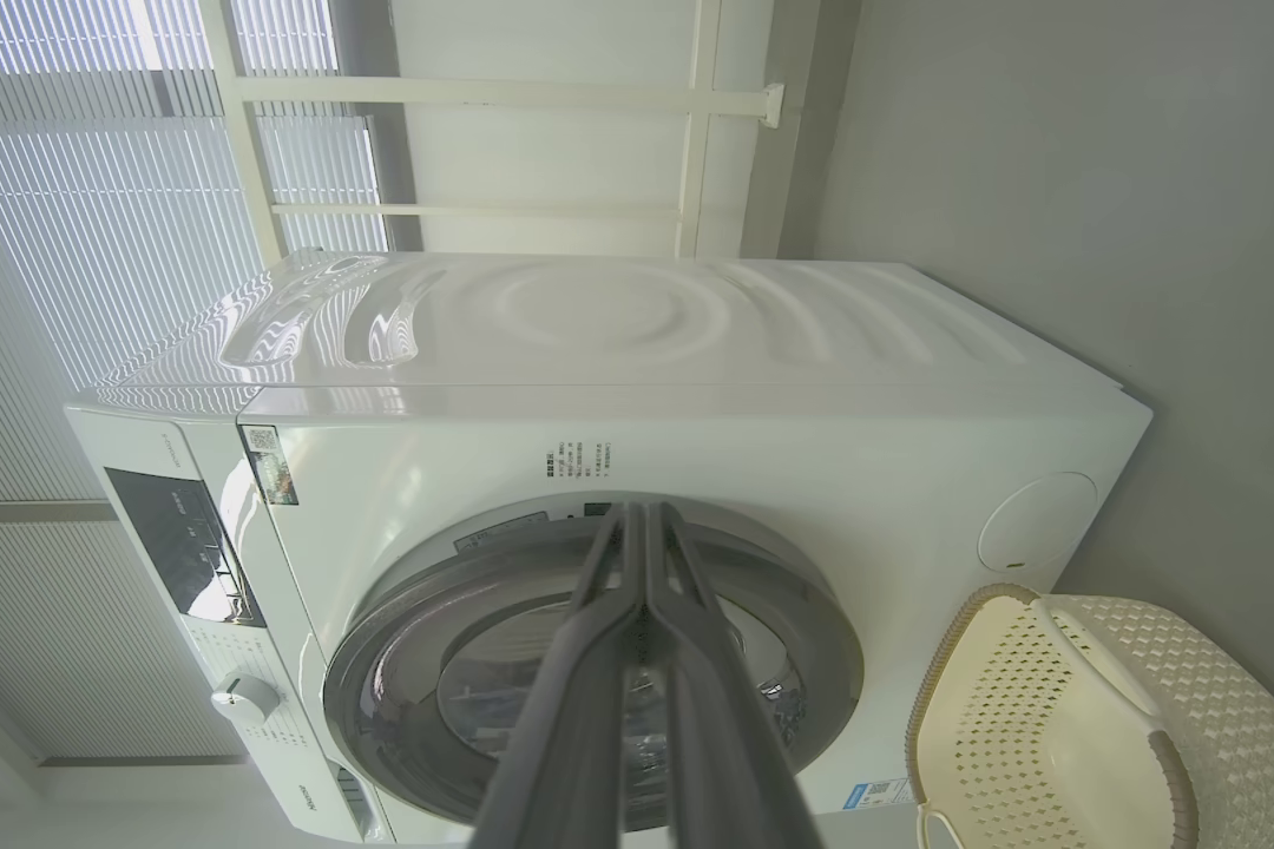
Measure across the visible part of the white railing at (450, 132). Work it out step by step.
Actual span ≈ 92.9 cm
Endpoints: (228, 132), (708, 132)
Span in pixels = 708 - 228 = 480 px
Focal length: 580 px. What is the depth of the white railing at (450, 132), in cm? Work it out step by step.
Depth = focal length * actual span / span in pixels = 580 * 92.9 / 480 = 112.3 cm
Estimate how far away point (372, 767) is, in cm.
54.0
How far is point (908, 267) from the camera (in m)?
0.843
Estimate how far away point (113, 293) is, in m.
1.298
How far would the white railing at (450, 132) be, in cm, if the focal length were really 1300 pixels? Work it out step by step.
Depth = focal length * actual span / span in pixels = 1300 * 92.9 / 480 = 251.6 cm
